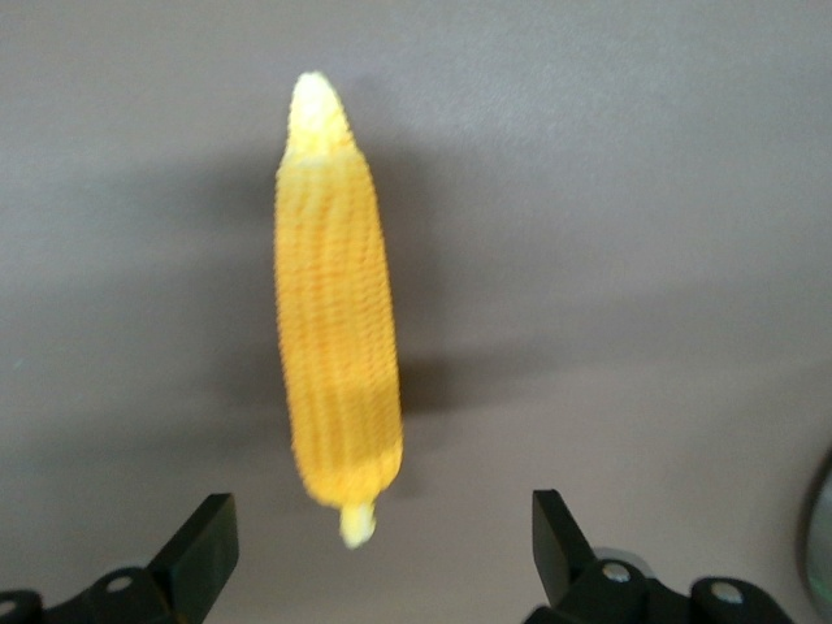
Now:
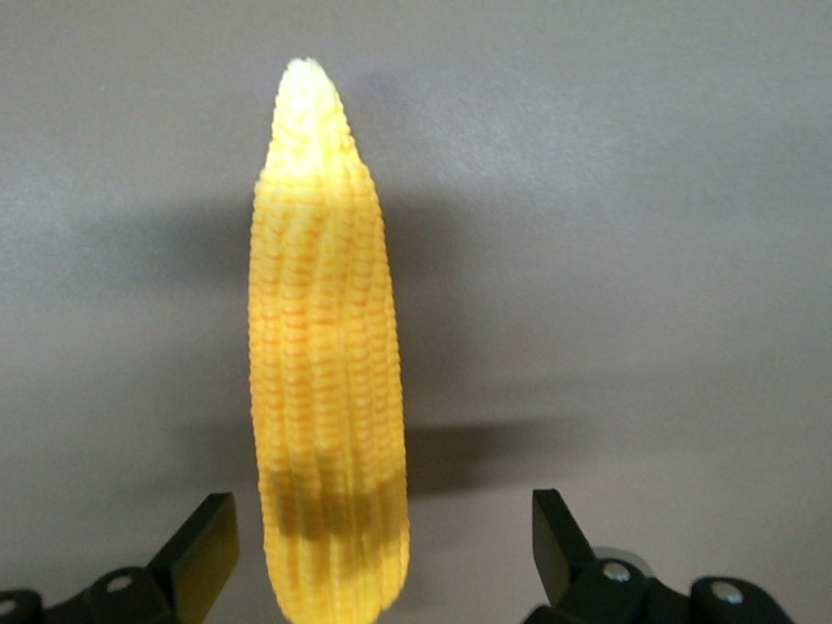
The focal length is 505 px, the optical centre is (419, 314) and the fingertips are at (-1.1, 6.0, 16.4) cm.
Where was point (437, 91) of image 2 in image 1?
[418, 82]
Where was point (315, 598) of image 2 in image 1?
[332, 479]
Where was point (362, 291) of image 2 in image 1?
[361, 251]
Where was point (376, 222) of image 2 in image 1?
[370, 198]
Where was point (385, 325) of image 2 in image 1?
[379, 276]
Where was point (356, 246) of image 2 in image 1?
[356, 217]
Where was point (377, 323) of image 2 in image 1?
[373, 274]
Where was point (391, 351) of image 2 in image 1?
[385, 295]
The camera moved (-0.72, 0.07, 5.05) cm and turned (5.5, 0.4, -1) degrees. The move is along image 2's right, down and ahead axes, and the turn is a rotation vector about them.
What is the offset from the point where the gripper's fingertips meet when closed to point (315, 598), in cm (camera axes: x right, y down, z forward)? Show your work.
Match in image 1: (332, 479)
Lens distortion: small
Corrected for the turn = (332, 479) rotated by (-5.5, -0.4, 1) degrees = (322, 533)
Shift in y = 533 - 598 = -65 px
Pixels from centre = 533 - 314 = 219 px
Depth = (focal length × move down - pixels from centre × move ahead) / shift = (505 × 0.07 - 219 × 5.05) / (-65) = (35.35 - 1105.95) / (-65) = -1070.6 / (-65) = 16.5 cm
Right of the camera = (x - centre x) × depth / focal length = (315 - 419) × 16.5 / 505 = -3.4 cm
Down from the camera = (y - centre y) × depth / focal length = (598 - 314) × 16.5 / 505 = 9.3 cm
Offset = (right, down, depth) - fingertips = (-3.4, 9.3, 16.5) - (-1.1, 6.0, 16.4) = (-2.3, 3.3, 0.1) cm
Would the fingertips close on that exact spot? no
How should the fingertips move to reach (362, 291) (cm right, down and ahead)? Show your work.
Match in image 1: (361, 251)
Lens distortion: small
Corrected for the turn = (361, 251) rotated by (-5.5, -0.4, 1) degrees = (359, 299)
Shift in y = 299 - 291 = 8 px, too small to triangulate
Depth by eye ≈ 14.7 cm
Right of the camera = (x - centre x) × depth / focal length = (362 - 419) × 14.7 / 505 = -1.7 cm
Down from the camera = (y - centre y) × depth / focal length = (291 - 314) × 14.7 / 505 = -0.7 cm
Offset = (right, down, depth) - fingertips = (-1.7, -0.7, 14.7) - (-1.1, 6.0, 16.4) = (-0.6, -6.7, -1.7) cm
Would the fingertips close on that exact spot? no
